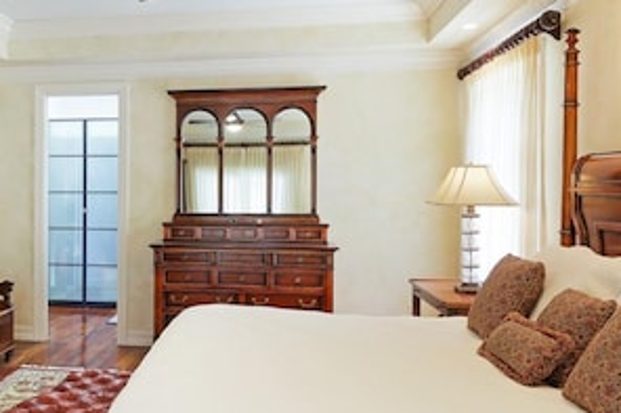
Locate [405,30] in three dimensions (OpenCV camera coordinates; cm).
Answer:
(69, -137, 511)

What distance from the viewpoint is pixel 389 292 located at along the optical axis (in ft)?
18.0

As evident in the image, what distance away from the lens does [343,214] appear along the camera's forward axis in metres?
5.45

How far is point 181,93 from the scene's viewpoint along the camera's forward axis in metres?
5.14

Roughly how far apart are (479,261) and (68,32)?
12.1 feet

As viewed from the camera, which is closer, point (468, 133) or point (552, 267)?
point (552, 267)

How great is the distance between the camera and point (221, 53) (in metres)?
5.07

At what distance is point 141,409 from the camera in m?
1.71

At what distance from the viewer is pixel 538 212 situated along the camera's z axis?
13.1 feet

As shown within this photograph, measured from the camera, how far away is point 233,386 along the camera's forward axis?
1.98m

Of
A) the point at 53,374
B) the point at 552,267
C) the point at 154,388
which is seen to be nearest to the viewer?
the point at 154,388

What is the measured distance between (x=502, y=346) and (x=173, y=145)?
3.61 m

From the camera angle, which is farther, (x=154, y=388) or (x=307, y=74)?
(x=307, y=74)

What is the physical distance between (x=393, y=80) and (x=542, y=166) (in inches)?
70.8

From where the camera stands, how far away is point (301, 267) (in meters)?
5.04

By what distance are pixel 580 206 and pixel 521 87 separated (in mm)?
1049

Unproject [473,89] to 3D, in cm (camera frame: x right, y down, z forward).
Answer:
(116, -89, 508)

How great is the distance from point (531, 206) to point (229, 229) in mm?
2233

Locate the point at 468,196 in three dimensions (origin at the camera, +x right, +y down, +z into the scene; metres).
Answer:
(0.89, -0.07, 3.99)

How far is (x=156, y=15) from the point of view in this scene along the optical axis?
4924 millimetres

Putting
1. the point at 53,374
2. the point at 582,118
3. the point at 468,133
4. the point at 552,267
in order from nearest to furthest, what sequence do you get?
the point at 552,267 < the point at 582,118 < the point at 53,374 < the point at 468,133

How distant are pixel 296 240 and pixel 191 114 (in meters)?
1.39
